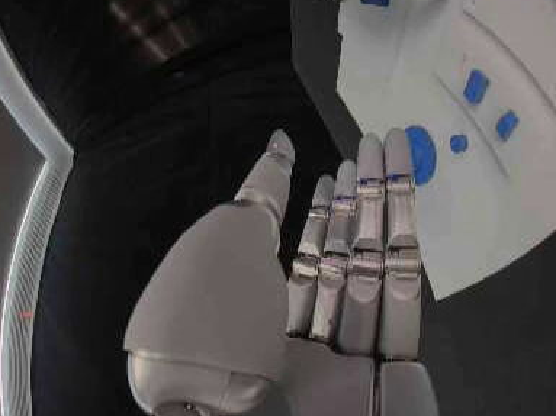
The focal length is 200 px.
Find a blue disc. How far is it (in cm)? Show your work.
Location: (424, 152)
Edge pixels: (417, 125), (428, 179)
Apparent span = √((428 - 417)² + (179 - 125)²) = 55 px
Actual span ≈ 4.9 cm
Depth = focal length · actual span / apparent span = 200 · 4.9 / 55 = 17.8 cm
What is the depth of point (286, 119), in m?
0.814
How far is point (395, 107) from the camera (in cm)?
20.5
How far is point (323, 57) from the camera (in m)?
0.348
